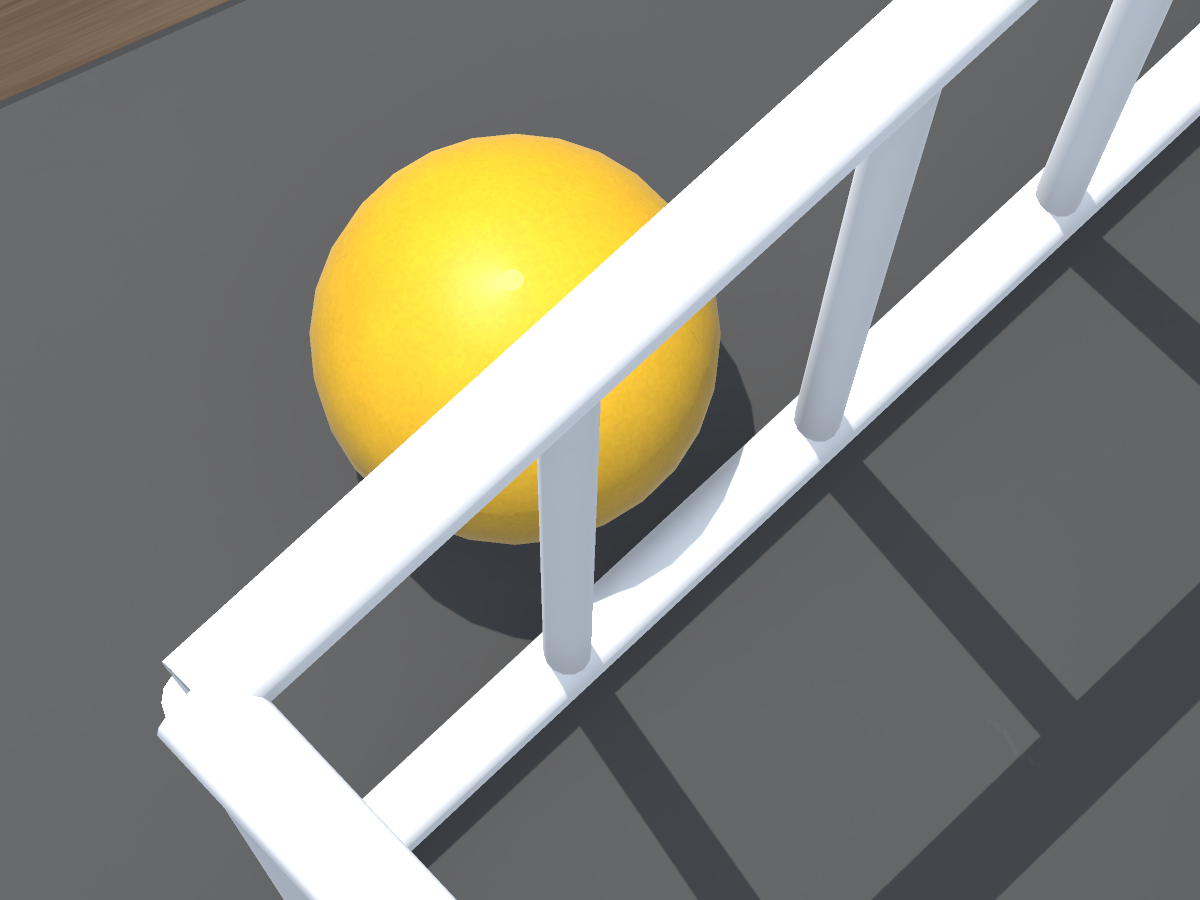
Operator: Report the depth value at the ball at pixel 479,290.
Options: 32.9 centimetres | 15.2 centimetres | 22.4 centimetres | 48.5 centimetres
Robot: 48.5 centimetres
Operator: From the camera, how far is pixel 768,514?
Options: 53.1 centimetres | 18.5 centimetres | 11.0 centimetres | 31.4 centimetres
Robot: 53.1 centimetres
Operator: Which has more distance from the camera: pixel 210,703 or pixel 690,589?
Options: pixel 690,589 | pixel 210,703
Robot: pixel 690,589
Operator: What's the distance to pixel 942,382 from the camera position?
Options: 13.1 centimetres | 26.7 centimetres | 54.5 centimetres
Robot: 54.5 centimetres
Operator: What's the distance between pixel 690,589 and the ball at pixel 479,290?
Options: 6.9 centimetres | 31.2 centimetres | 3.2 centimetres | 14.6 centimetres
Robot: 6.9 centimetres
